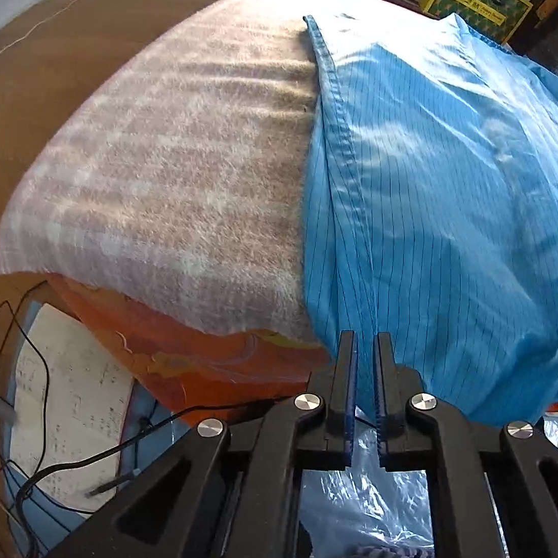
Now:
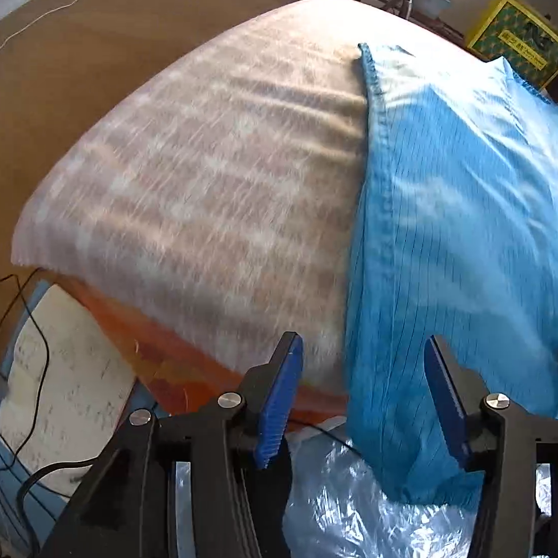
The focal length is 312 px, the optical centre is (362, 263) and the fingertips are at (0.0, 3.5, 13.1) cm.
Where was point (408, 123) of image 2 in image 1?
[358, 78]
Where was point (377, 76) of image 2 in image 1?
[323, 40]
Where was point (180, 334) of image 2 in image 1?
[149, 304]
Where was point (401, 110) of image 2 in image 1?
[350, 67]
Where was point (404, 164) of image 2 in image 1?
[360, 114]
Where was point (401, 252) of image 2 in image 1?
[369, 192]
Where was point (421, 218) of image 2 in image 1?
[385, 159]
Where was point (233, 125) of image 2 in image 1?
[184, 105]
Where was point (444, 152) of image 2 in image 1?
[400, 100]
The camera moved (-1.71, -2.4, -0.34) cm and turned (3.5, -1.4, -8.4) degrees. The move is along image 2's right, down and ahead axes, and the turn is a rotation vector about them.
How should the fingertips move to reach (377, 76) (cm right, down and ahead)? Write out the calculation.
Match in image 1: (323, 40)
Lens distortion: too large to triangulate
Estimated depth: about 27.1 cm
Right of the camera: about 1.5 cm
Down from the camera: about -18.7 cm
Offset = (right, down, depth) - fingertips = (1.5, -18.7, 27.1) - (0.0, 3.5, 13.1) = (1.5, -22.2, 14.0) cm
Between the fingers? no
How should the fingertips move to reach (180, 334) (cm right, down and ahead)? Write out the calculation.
Match in image 1: (149, 304)
Lens distortion: too large to triangulate
Estimated depth: about 14.1 cm
Right of the camera: about -9.5 cm
Down from the camera: about 3.7 cm
Offset = (right, down, depth) - fingertips = (-9.5, 3.7, 14.1) - (0.0, 3.5, 13.1) = (-9.5, 0.2, 1.0) cm
Between the fingers? no
